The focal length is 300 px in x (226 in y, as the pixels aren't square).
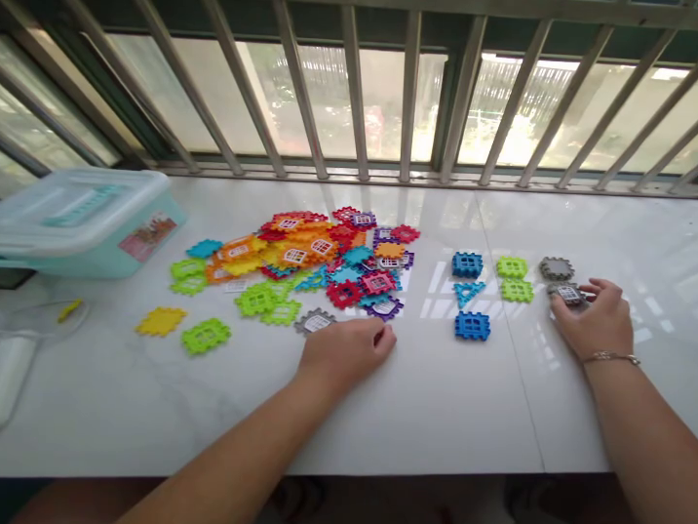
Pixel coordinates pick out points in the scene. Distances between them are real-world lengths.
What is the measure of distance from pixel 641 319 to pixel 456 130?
1.008m

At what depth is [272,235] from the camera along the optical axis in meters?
0.606

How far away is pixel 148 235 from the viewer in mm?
612

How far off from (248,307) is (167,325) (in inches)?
4.50

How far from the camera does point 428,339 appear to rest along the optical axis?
17.63 inches

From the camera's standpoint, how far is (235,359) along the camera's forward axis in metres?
0.475

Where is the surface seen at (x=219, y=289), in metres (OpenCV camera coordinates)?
(-0.203, 0.057, 0.563)

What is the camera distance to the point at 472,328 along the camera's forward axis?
43.9cm

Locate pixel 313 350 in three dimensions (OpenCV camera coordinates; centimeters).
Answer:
(-3.9, 14.6, 41.1)

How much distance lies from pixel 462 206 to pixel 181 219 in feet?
2.206

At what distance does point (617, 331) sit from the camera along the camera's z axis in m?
0.351

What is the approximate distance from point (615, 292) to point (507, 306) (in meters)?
0.158

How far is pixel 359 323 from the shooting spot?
42.4cm

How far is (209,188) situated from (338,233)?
42.8cm

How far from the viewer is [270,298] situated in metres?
0.523

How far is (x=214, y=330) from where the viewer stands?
0.505 m

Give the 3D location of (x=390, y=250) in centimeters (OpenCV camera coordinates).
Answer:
(7.9, -2.9, 54.9)
